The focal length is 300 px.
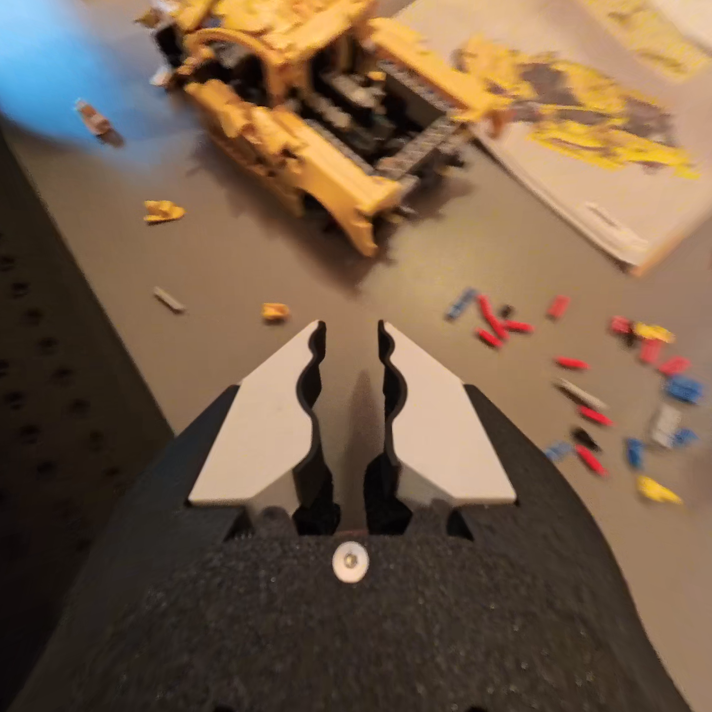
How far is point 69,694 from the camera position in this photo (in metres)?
0.038

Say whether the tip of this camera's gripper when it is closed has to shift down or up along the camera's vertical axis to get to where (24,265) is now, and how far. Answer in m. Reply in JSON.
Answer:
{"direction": "up", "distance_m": 0.039}

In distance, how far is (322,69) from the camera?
17.5 centimetres

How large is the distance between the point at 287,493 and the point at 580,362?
18.2cm

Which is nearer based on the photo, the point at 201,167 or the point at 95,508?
the point at 95,508

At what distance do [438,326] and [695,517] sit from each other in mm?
167

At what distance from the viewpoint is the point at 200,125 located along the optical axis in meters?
0.226

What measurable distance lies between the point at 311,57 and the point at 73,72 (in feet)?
0.728

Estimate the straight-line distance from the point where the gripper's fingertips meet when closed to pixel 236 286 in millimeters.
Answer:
93

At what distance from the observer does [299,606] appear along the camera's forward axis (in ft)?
0.146

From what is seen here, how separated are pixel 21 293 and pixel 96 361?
2.40 inches

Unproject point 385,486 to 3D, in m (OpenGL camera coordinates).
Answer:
(0.016, -0.070, -0.159)

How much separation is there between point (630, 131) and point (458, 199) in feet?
0.447

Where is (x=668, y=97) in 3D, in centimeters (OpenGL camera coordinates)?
(22.9, 19.0, -21.9)

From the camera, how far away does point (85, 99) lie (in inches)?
9.21

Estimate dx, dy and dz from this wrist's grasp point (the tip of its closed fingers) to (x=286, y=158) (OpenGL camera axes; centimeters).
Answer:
(-3.8, 9.7, -1.7)

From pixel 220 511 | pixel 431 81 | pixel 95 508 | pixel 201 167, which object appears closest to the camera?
pixel 220 511

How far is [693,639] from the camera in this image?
14.5 centimetres

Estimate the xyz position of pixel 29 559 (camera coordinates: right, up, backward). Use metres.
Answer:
(-0.148, -0.092, -0.135)

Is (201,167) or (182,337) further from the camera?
(201,167)

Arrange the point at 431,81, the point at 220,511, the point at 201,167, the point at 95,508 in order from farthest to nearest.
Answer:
the point at 201,167 > the point at 431,81 > the point at 95,508 > the point at 220,511

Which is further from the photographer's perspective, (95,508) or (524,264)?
(524,264)

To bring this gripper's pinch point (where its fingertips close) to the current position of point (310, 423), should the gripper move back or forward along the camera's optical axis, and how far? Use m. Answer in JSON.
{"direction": "back", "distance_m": 0.072}

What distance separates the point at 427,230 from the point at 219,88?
0.154 metres

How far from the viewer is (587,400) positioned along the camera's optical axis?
0.167m

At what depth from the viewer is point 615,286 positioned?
188 millimetres

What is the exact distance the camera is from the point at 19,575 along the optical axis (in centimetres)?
13.3
